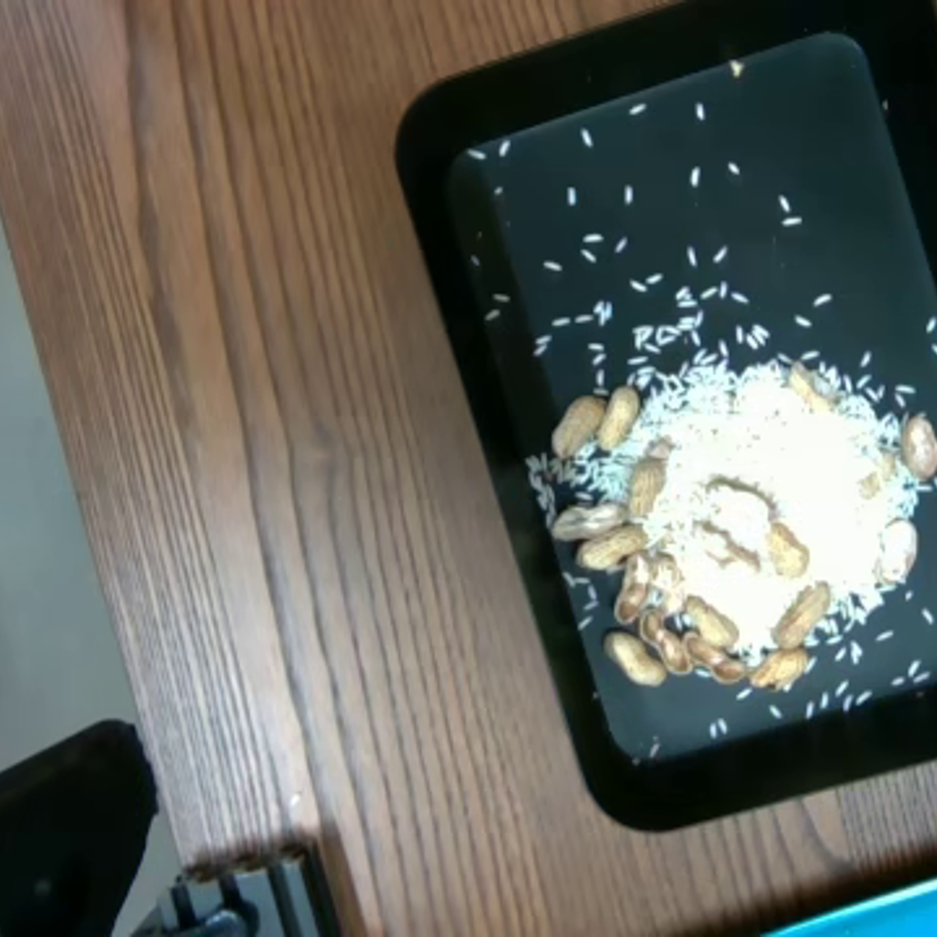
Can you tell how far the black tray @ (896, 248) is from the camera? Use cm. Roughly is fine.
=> ~32 centimetres
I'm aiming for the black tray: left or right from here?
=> right
